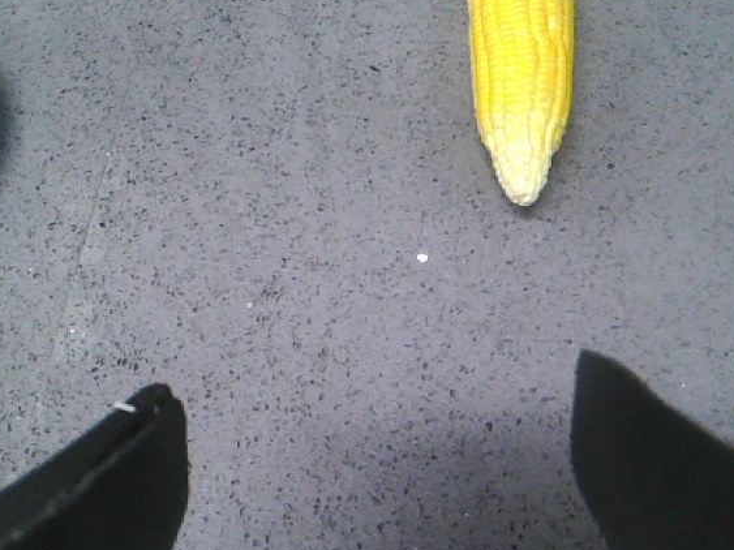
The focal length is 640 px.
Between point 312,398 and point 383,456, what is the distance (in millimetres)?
36

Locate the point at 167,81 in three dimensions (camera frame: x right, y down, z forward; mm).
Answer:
(-102, -99, 326)

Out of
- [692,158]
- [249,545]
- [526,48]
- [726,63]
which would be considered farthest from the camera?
[726,63]

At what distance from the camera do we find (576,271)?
10.98 inches

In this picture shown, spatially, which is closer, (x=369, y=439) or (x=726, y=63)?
(x=369, y=439)

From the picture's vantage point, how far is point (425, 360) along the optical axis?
0.859 ft

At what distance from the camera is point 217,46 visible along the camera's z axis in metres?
0.337

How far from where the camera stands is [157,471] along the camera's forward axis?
104mm

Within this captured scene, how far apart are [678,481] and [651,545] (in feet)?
0.047

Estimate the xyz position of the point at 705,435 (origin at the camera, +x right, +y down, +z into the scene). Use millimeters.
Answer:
(46, 22, 89)

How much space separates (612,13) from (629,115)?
0.234 feet

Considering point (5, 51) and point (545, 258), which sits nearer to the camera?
point (545, 258)

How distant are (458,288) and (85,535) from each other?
0.686ft

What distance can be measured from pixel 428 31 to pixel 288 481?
238mm

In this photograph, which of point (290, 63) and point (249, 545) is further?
point (290, 63)

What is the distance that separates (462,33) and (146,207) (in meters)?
0.188

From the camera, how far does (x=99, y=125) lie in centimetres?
31.3

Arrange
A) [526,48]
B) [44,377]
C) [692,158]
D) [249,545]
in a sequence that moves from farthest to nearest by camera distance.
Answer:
[692,158]
[526,48]
[44,377]
[249,545]

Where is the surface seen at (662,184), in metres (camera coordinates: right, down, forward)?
(0.138, -0.042, 0.299)

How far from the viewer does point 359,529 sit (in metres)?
0.235

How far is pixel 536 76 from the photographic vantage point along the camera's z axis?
276 millimetres

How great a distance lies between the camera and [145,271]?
279 mm

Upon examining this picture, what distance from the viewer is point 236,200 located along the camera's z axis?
0.968 feet
